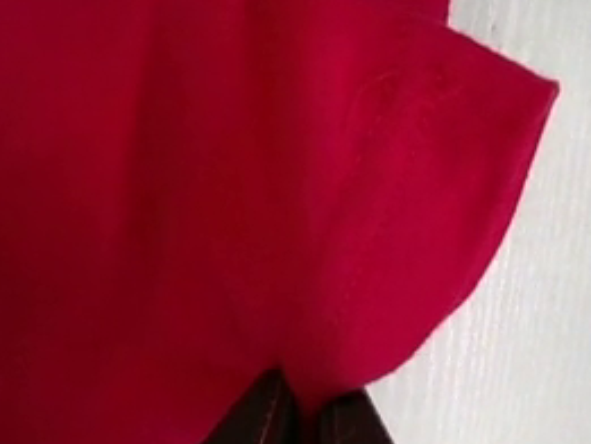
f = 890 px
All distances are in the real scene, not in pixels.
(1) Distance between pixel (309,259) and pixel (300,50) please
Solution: Looks like 0.036 m.
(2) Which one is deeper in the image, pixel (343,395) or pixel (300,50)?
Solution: My answer is pixel (300,50).
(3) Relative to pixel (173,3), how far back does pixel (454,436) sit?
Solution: Just about 0.065 m.
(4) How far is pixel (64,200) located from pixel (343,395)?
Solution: Straight line: 0.055 m.
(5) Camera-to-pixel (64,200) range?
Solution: Its depth is about 0.145 m.
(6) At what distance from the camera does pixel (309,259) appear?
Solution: That's 0.154 m.
